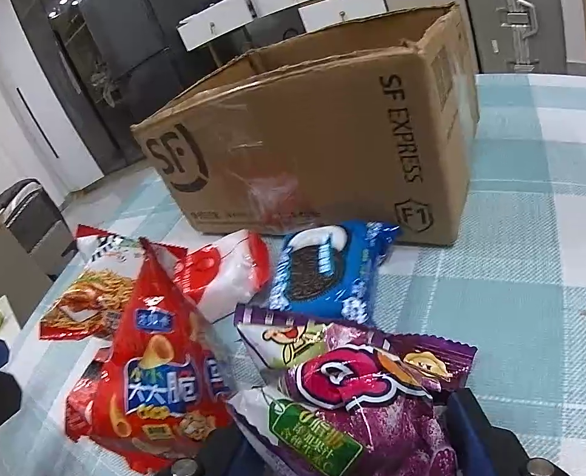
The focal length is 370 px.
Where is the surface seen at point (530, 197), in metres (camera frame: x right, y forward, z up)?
(0.157, 0.215, 0.034)

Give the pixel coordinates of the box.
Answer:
[332, 140]

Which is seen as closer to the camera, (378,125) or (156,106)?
(378,125)

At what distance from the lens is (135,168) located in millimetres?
2920

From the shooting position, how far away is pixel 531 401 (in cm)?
12.0

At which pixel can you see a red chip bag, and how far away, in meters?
(162,377), 0.136 meters

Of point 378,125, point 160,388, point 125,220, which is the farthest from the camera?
point 125,220

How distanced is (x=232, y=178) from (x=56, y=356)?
25.0cm

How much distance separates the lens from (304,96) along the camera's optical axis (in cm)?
18.5

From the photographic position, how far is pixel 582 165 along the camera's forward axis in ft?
0.727

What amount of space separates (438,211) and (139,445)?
7.50 inches

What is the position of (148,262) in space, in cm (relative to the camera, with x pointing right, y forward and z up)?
(-6.5, 15.8, -0.8)

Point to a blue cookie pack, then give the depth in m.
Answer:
(326, 265), 0.192 m

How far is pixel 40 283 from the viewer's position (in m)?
1.356

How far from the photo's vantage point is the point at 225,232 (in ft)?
1.036

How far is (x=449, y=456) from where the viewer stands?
0.081 meters

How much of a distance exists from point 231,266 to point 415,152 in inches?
5.16

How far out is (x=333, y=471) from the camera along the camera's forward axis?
0.080 m

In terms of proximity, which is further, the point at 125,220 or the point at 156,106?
the point at 156,106

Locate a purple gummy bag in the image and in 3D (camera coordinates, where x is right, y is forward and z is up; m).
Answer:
(380, 432), at (0.022, 0.085, -0.050)

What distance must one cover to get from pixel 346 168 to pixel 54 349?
13.14 inches
